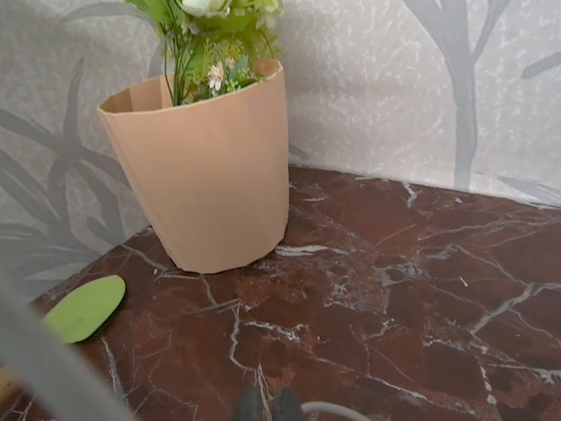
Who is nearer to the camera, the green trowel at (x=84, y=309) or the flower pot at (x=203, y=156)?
The flower pot.
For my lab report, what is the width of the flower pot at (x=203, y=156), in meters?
Approximately 0.16 meters.
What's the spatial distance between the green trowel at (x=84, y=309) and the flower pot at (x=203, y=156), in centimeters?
Approximately 21 centimeters.
